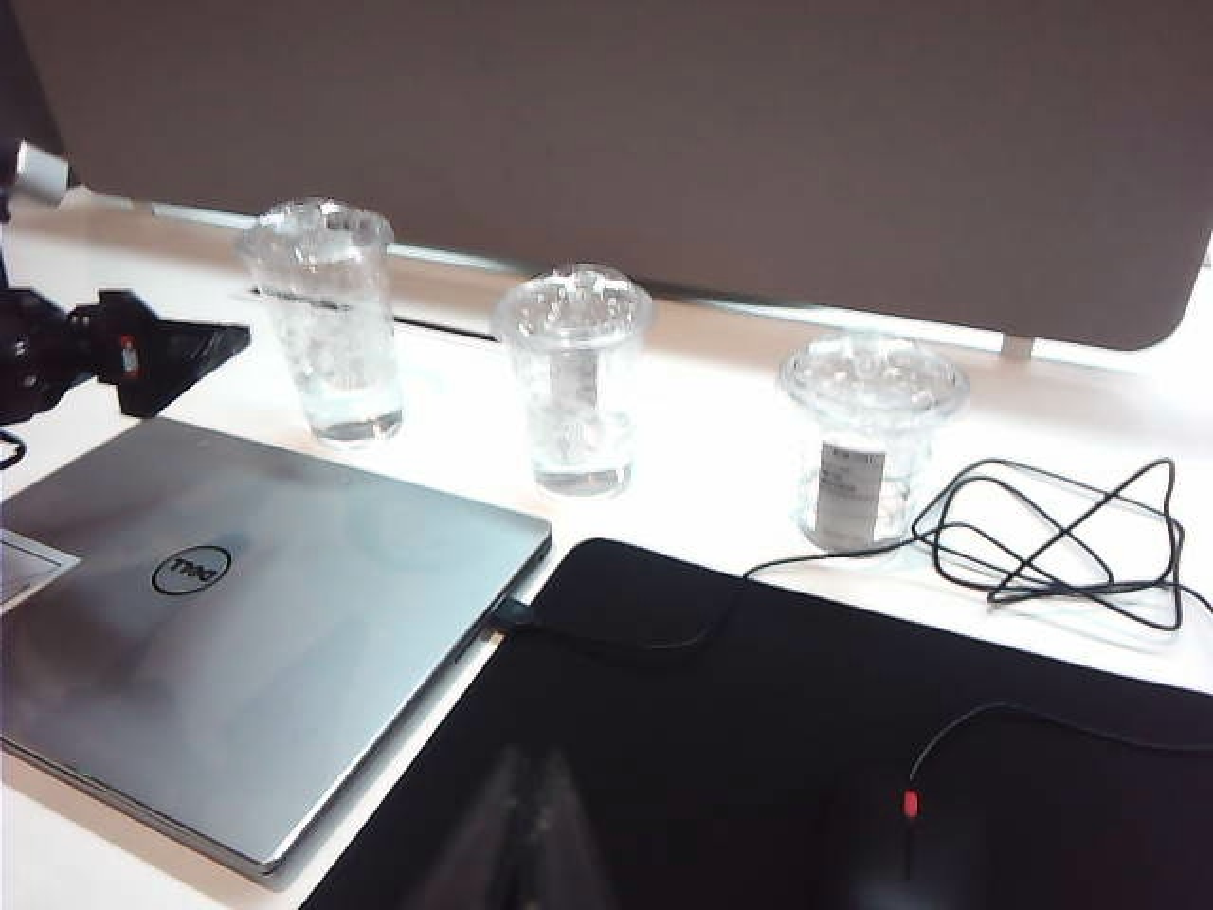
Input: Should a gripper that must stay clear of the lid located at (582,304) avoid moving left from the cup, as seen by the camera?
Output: no
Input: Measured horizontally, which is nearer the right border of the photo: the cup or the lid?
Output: the lid
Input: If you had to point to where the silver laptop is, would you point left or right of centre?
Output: left
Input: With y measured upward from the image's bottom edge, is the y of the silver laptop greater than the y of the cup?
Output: no
